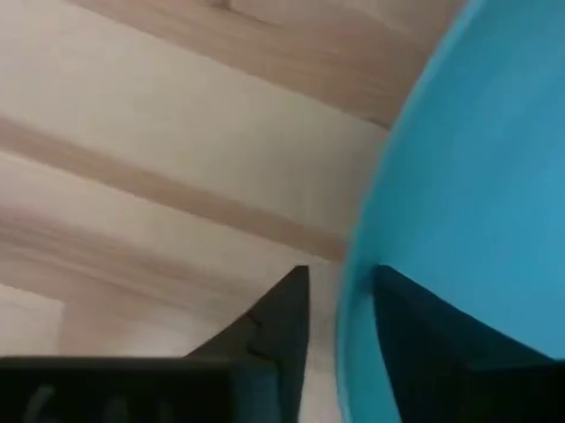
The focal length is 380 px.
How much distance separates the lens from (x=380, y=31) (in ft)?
0.32

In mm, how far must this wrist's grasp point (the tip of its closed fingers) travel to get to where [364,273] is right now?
11

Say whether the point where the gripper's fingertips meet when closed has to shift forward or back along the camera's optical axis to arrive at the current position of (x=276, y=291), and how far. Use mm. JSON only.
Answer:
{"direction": "back", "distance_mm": 23}

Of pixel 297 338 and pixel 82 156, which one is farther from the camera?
pixel 82 156

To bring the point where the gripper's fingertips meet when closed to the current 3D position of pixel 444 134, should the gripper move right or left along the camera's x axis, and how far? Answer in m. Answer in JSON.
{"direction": "right", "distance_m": 0.028}

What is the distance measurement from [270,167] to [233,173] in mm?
11

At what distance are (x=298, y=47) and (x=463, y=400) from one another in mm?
87

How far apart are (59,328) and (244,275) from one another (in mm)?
65

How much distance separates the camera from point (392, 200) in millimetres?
108

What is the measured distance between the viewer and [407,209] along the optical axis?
0.11 meters

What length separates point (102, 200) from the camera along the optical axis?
11.5 centimetres

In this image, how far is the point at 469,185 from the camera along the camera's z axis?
108 mm

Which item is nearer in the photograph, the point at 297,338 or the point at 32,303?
the point at 297,338

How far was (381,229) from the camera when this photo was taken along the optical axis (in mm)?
111

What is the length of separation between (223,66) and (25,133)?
0.189 ft

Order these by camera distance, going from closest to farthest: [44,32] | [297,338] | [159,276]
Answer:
[297,338]
[44,32]
[159,276]

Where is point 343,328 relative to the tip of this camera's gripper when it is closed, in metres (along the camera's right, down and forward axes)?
(0.002, 0.017, 0.007)

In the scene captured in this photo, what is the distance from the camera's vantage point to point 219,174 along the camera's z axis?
4.41 inches

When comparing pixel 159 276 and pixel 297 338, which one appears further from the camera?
pixel 159 276

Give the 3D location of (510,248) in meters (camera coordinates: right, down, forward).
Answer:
(0.072, 0.012, 0.116)

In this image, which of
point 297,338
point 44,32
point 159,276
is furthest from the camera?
point 159,276

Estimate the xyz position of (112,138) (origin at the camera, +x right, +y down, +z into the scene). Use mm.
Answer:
(-47, -20, 108)

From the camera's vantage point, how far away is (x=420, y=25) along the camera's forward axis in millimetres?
98

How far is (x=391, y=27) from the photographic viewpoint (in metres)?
0.10

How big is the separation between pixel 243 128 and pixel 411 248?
61 mm

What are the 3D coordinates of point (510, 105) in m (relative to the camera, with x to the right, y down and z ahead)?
(0.062, -0.029, 0.101)

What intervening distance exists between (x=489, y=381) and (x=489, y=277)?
8.0 cm
